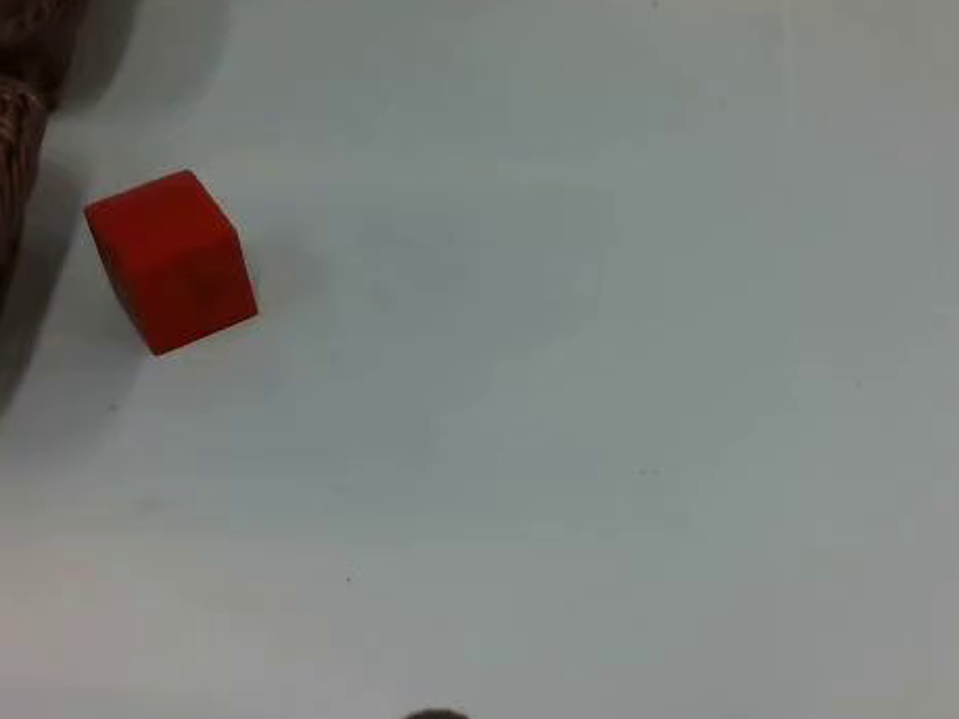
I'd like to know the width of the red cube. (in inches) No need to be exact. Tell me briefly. In reality, the red cube is 2in wide.
